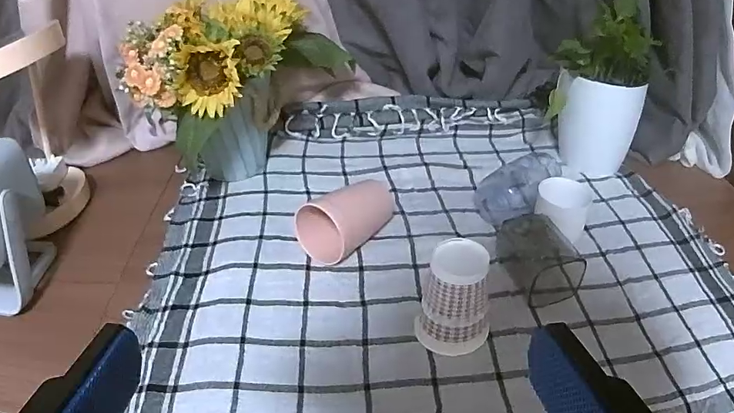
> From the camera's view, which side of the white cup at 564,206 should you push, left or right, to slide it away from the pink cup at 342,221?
left
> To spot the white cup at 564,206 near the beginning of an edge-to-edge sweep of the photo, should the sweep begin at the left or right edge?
right
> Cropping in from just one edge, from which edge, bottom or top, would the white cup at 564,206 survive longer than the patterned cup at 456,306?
bottom
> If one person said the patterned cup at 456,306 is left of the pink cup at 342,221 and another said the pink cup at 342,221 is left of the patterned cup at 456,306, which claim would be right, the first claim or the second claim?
the second claim
